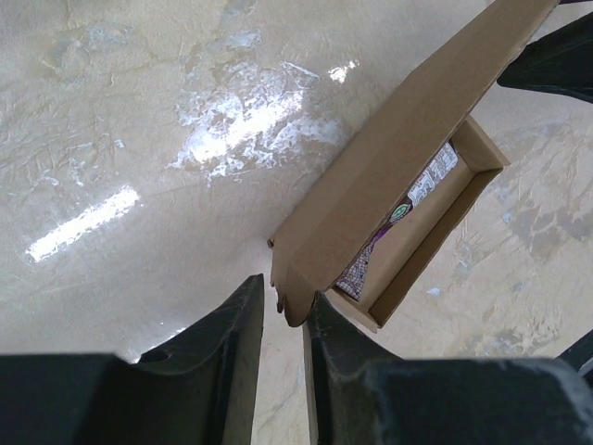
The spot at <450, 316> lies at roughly 10 in from the camera.
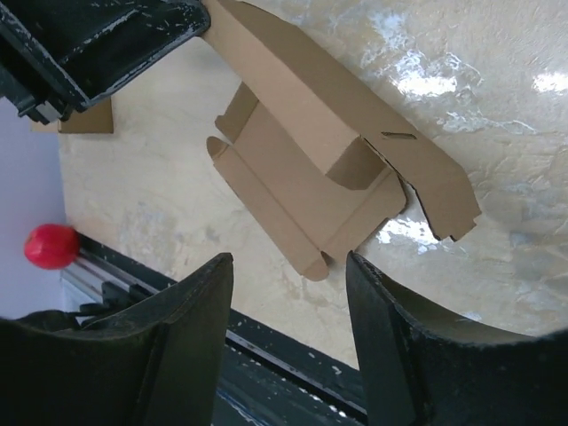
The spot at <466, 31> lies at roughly 7 in from the camera.
